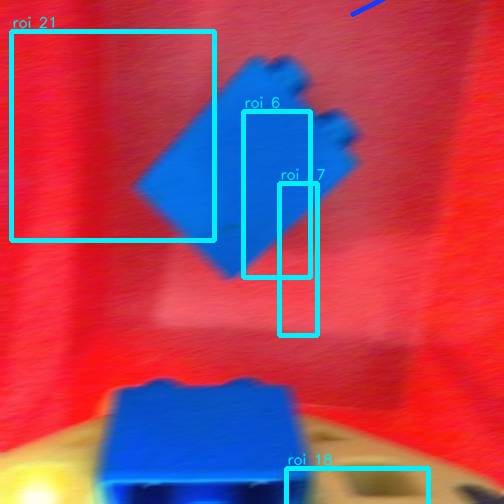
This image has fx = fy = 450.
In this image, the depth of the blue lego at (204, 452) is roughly 7 centimeters.
